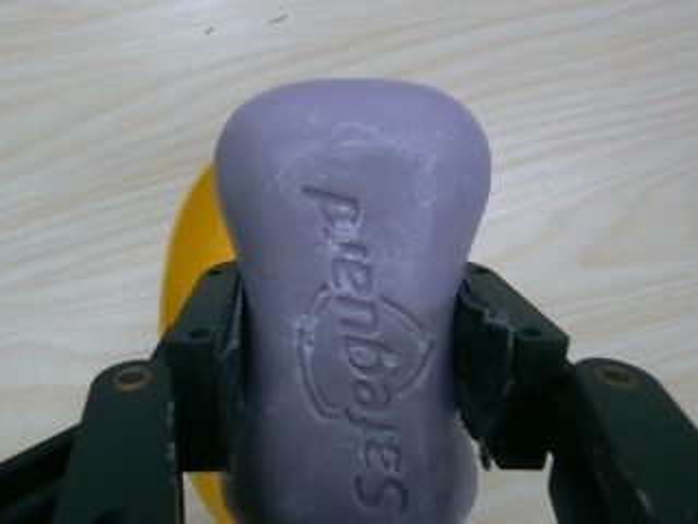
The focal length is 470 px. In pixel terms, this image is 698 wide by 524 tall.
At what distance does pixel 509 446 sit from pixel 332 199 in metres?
0.05

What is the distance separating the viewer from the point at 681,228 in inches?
8.79

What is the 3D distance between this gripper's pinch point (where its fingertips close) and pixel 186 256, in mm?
56

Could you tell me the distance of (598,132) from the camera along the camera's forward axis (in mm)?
231

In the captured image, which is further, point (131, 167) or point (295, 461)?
point (131, 167)

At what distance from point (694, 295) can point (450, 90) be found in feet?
0.45

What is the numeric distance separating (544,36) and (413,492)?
0.24 meters

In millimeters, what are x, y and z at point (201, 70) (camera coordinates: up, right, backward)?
(89, -68, -213)

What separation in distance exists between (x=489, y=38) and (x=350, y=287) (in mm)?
213

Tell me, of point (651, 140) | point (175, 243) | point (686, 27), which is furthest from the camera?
point (686, 27)

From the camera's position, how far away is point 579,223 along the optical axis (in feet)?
0.71

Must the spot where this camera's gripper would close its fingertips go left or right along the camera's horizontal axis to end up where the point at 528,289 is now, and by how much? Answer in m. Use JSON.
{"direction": "right", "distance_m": 0.074}

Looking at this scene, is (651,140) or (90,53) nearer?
(90,53)

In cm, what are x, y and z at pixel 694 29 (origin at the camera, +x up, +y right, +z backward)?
(11.8, 17.5, -25.7)

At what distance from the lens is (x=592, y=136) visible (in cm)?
23.0

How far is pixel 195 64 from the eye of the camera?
213mm

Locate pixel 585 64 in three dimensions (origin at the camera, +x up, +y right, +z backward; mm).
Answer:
(97, 115, -241)

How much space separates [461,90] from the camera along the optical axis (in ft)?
0.74

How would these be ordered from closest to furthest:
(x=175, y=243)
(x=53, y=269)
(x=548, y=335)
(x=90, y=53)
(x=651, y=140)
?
(x=548, y=335)
(x=175, y=243)
(x=53, y=269)
(x=90, y=53)
(x=651, y=140)

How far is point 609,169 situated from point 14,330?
0.26m

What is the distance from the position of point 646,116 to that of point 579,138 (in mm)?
38

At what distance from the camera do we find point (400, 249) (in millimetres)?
71

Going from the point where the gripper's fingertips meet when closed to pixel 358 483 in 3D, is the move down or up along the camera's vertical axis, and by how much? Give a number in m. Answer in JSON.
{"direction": "down", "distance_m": 0.027}

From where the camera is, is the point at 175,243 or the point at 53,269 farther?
the point at 53,269

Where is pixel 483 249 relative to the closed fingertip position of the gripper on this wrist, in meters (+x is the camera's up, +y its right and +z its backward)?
(0.012, 0.056, -0.092)

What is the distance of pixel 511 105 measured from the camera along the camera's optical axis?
0.23 meters

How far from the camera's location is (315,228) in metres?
0.07
